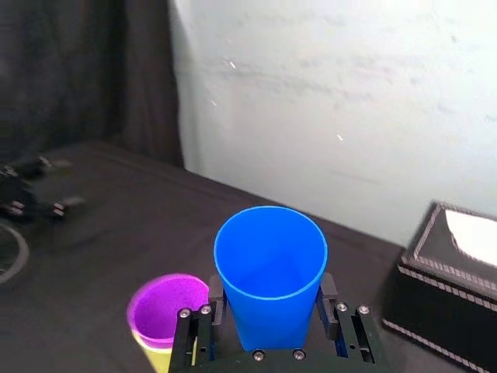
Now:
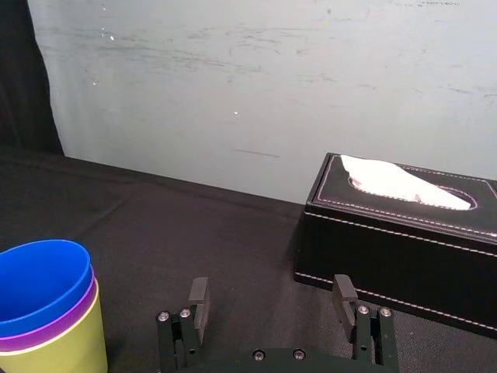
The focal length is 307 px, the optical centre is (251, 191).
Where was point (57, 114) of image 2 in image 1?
[182, 127]
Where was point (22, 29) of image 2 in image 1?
[166, 62]
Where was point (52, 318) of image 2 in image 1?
hidden
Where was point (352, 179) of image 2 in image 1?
[455, 240]
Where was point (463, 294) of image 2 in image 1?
out of view
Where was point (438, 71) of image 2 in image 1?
out of view
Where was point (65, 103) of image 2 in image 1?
[189, 119]
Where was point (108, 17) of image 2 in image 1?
[231, 48]
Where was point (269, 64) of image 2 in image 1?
[380, 92]
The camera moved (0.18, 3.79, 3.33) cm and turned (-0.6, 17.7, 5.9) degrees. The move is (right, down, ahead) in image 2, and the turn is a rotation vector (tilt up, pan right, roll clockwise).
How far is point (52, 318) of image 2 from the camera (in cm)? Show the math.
In image 1: hidden, so can't triangulate
Estimated depth: about 15.6 cm
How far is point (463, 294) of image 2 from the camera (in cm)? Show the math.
In image 1: out of view, so can't triangulate
Estimated depth: about 25.6 cm
